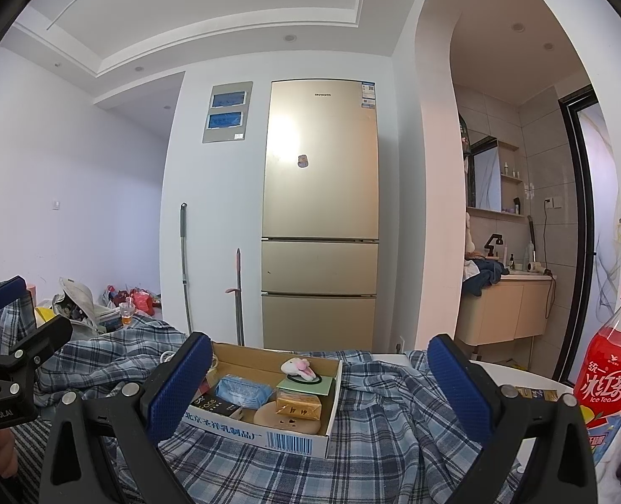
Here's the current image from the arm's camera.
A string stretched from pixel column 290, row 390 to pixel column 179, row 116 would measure 208.0 centimeters.
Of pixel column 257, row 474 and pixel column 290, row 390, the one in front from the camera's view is pixel column 257, row 474.
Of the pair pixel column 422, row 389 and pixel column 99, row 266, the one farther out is pixel column 99, row 266.
